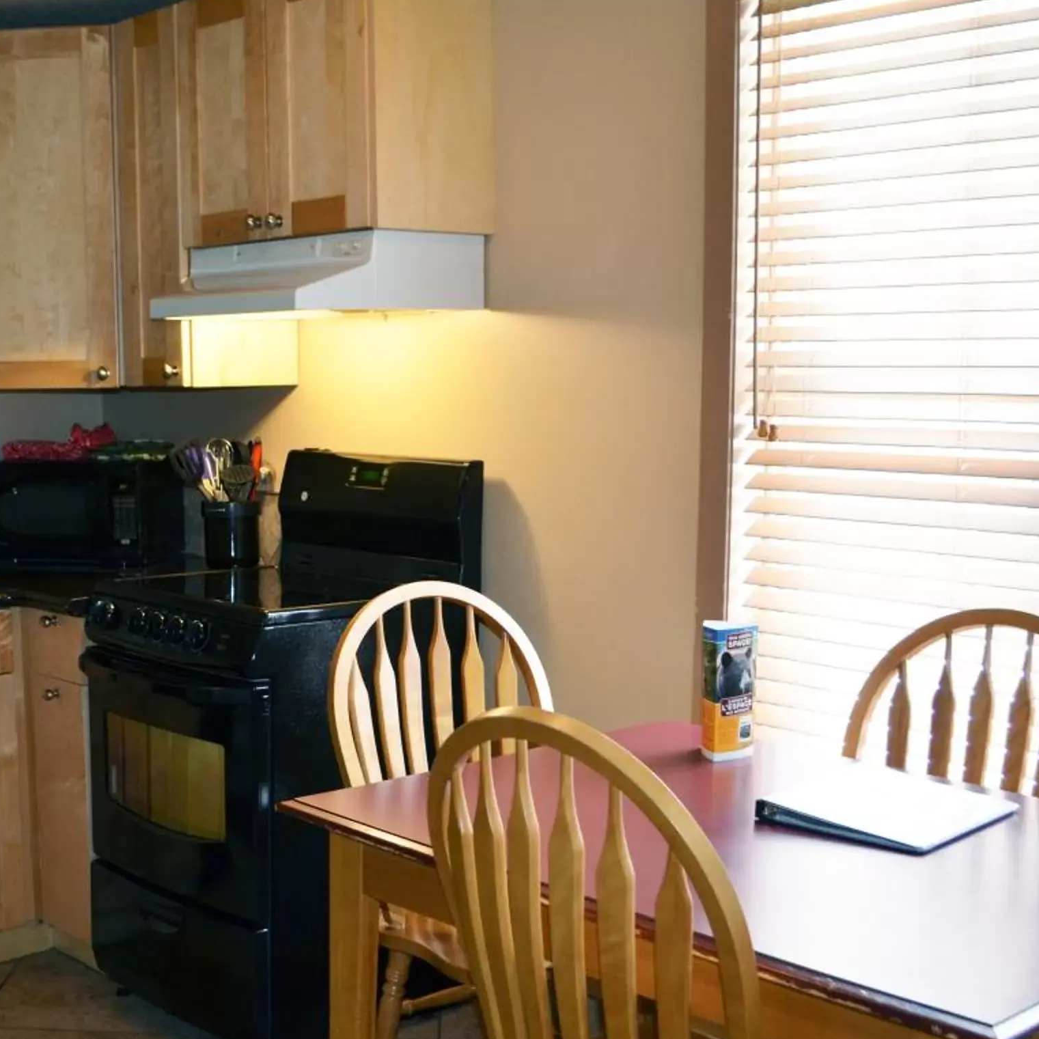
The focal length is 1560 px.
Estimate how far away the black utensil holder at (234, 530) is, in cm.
382.4
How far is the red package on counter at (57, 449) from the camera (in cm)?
420.7
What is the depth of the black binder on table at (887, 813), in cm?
206.6
